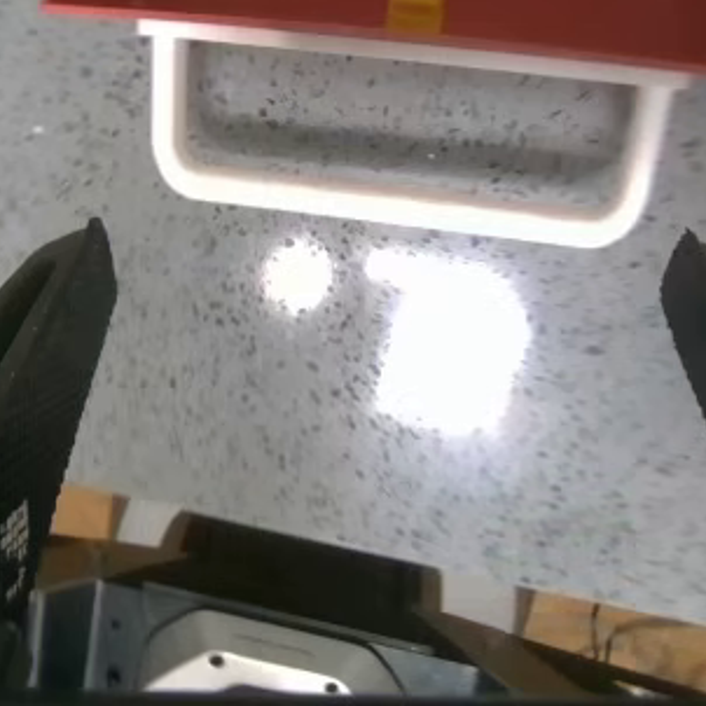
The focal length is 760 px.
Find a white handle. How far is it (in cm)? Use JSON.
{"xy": [370, 202], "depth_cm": 23.1}
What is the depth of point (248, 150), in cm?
27.0
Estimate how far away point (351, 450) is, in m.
0.30
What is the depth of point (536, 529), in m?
0.30
